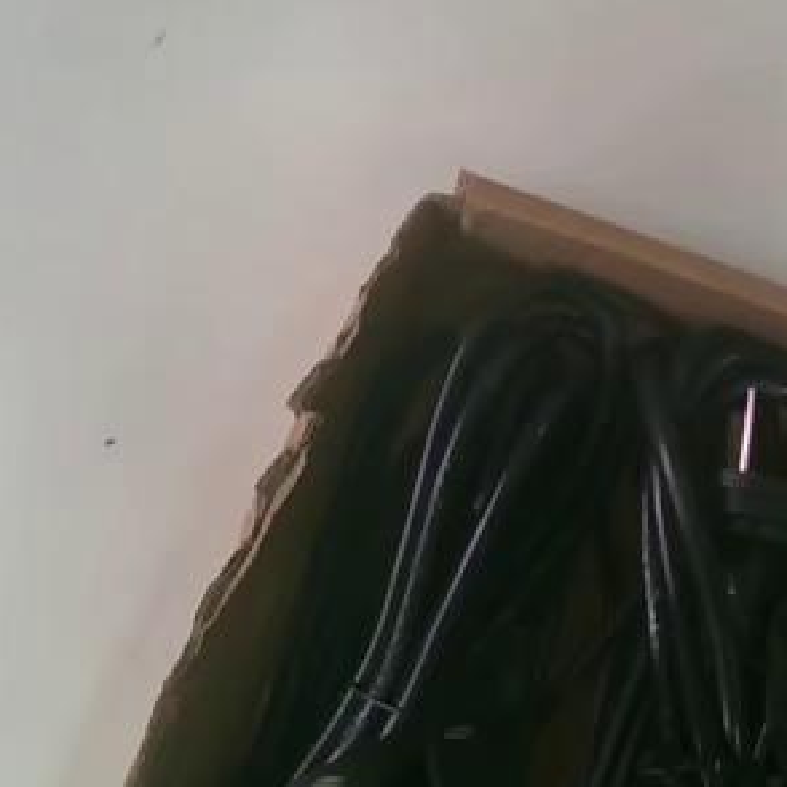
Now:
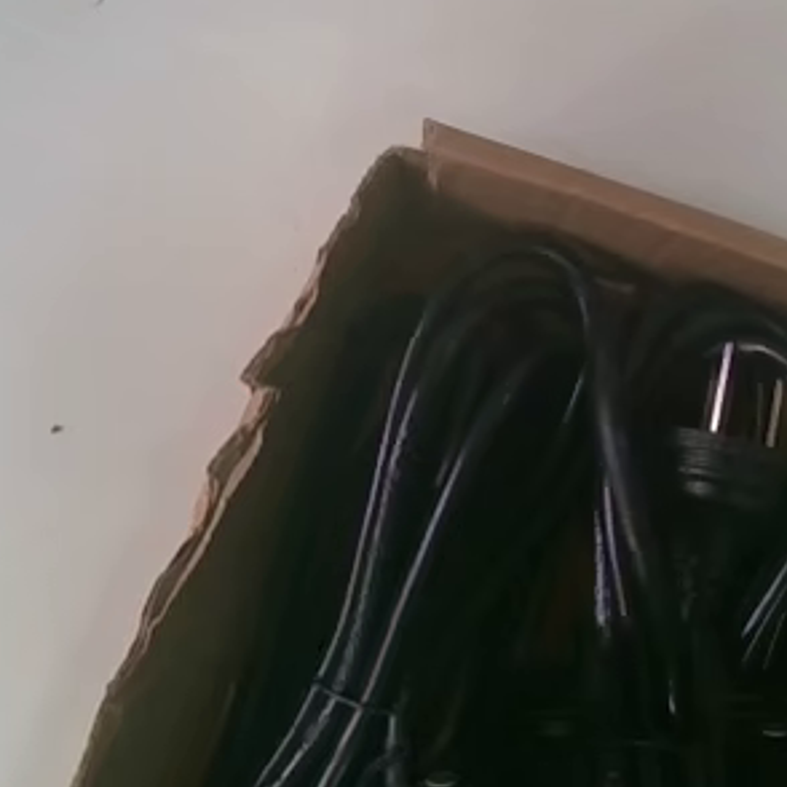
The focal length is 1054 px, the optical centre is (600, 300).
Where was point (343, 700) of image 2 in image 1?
[381, 704]
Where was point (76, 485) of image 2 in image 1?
[129, 496]
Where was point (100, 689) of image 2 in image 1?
[149, 684]
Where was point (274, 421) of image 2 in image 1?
[316, 444]
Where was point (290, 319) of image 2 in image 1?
[332, 351]
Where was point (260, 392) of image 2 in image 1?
[305, 417]
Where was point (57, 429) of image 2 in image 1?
[110, 441]
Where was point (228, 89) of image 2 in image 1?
[274, 129]
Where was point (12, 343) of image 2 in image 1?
[72, 363]
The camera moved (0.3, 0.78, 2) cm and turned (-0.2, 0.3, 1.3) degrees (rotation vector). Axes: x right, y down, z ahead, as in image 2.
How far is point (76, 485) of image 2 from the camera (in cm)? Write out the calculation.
In image 1: (129, 496)
Lens distortion: small
With the camera's turn undone = (129, 496) rotated by (0.2, -0.3, -1.3) degrees = (127, 503)
Parallax in x = 127 - 76 = 51 px
Pixels from centre = 127 - 600 = -473 px
Depth = (focal length * move right - pixels from centre * move ahead) / parallax = (1054 * 0.3 - (-473) * 2) / 51 = (316.2 - (-946)) / 51 = 1262.2 / 51 = 24.7 cm
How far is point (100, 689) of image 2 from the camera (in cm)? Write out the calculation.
In image 1: (149, 684)
Lens distortion: small
With the camera's turn undone = (149, 684) rotated by (0.2, -0.3, -1.3) degrees = (152, 691)
Parallax in x = 152 - 100 = 52 px
Pixels from centre = 152 - 600 = -448 px
Depth = (focal length * move right - pixels from centre * move ahead) / parallax = (1054 * 0.3 - (-448) * 2) / 52 = (316.2 - (-896)) / 52 = 1212.2 / 52 = 23.3 cm
